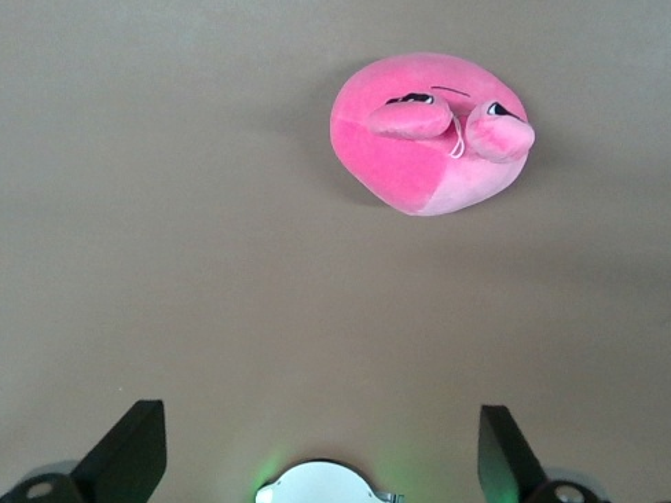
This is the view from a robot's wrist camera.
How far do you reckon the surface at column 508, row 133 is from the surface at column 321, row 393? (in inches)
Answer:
16.5
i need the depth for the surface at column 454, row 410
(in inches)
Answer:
25.8
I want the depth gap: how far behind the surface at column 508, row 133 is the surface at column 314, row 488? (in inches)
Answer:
12.7
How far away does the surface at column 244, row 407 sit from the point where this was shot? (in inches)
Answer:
27.4
